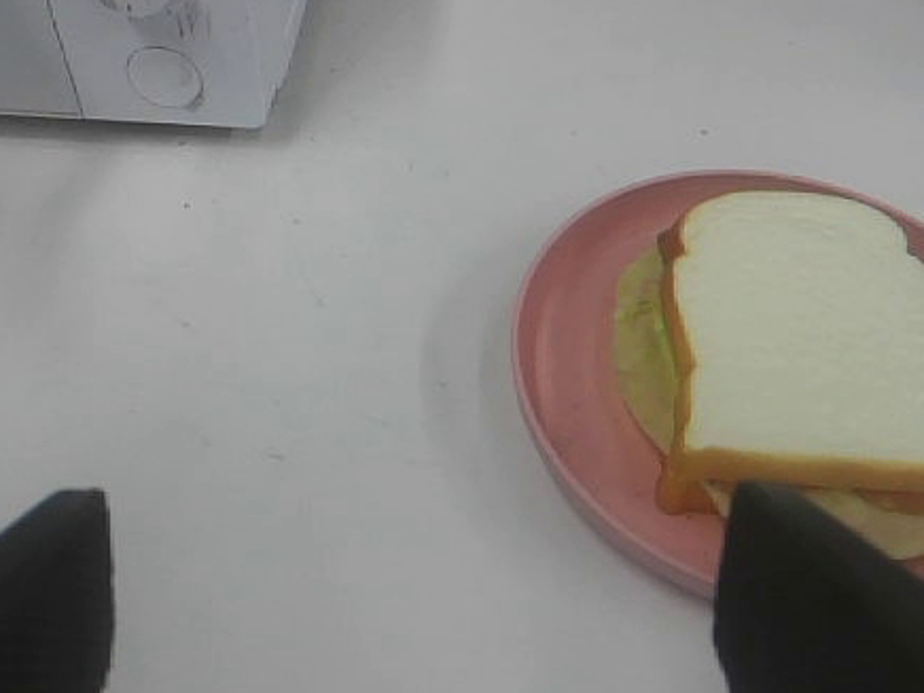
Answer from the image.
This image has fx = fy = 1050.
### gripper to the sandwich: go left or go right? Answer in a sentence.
To bring the tool in line with the sandwich, nudge it right.

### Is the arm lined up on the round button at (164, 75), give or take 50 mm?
No

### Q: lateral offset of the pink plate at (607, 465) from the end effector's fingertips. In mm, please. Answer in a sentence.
Measured left/right from the fingertips, the pink plate sits 80 mm right.

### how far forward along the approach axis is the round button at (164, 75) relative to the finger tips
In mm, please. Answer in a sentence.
In the pointing direction, the distance still to close between the jaws and the round button at (164, 75) is 415 mm.

